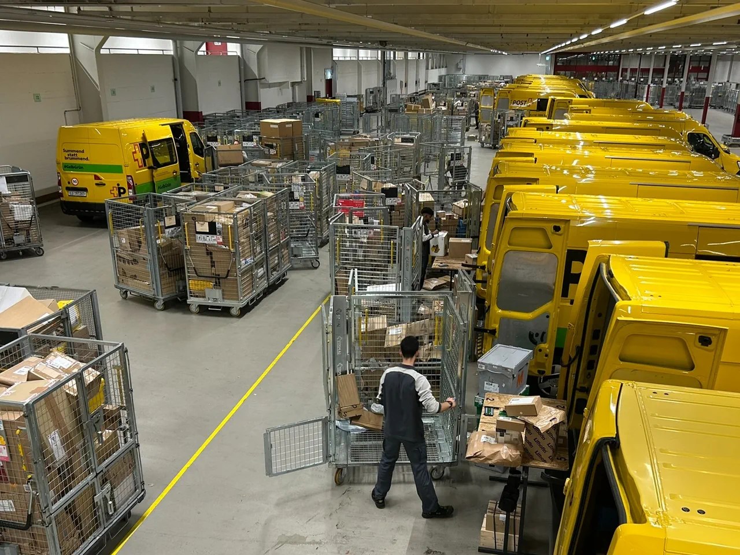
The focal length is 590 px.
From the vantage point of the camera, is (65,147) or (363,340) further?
(65,147)

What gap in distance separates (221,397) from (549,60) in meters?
62.6

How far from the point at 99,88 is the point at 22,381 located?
52.2 ft

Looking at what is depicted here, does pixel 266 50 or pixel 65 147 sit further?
pixel 266 50

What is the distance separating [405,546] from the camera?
511cm

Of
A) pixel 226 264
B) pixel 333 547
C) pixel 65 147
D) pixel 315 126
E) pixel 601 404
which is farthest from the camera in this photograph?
pixel 315 126

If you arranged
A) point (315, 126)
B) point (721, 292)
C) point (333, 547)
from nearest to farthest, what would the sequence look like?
1. point (721, 292)
2. point (333, 547)
3. point (315, 126)

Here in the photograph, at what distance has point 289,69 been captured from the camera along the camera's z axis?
30.1m

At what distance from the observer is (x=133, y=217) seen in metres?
10.3

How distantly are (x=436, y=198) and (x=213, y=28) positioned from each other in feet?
21.6

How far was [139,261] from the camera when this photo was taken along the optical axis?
10.0 meters

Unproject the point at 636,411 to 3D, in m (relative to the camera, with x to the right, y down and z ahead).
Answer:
(1.25, 0.63, 2.77)

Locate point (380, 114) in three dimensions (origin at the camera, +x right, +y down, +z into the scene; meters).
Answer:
(0.56, -8.57, 31.11)

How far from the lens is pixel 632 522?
212 centimetres

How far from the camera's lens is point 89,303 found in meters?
6.35

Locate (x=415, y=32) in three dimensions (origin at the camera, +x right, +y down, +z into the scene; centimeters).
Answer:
(94, -503, 1214)

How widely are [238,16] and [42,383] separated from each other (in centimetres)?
813

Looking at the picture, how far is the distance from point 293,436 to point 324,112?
68.7ft

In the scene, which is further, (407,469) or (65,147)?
(65,147)

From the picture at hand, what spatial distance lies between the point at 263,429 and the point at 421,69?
5539cm

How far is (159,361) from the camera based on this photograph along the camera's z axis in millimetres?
8430

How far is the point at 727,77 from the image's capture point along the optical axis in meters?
50.2

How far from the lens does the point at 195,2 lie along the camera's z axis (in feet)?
25.8
